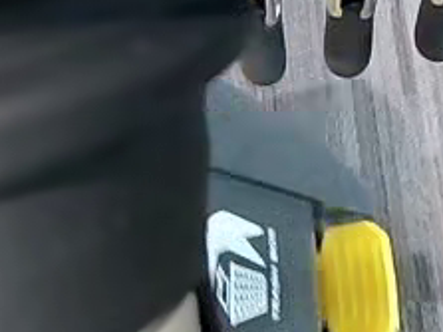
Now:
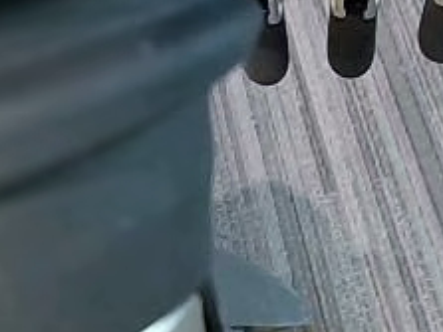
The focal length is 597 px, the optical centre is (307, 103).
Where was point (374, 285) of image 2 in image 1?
[440, 187]
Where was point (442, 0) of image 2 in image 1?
on the gripper
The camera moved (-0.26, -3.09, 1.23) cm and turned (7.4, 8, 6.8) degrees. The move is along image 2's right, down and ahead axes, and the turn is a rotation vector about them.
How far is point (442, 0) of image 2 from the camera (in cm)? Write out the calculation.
In image 1: it moves with the camera, so can't triangulate
Depth ≈ 15.3 cm
